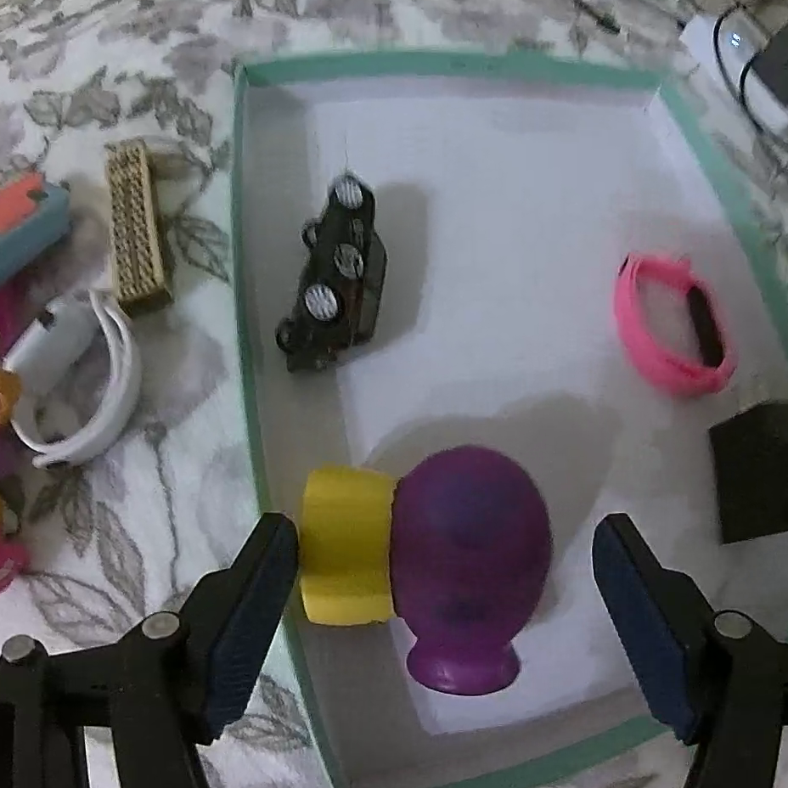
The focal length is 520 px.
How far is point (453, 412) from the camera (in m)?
0.19
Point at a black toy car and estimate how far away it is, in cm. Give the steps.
Location: (339, 280)
Edge pixels: (302, 267), (382, 288)
Size in the image = sqrt((382 - 302)^2 + (288 - 267)^2) = 83 px
Physical size: about 2.8 cm
Distance = focal length * physical size / size in the image = 520 * 2.8 / 83 = 17.5 cm
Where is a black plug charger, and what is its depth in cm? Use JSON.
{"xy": [755, 475], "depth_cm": 17.7}
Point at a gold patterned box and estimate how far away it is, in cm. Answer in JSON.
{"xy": [137, 238], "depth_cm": 17.5}
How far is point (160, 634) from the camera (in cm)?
6.8
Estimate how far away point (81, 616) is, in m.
0.14
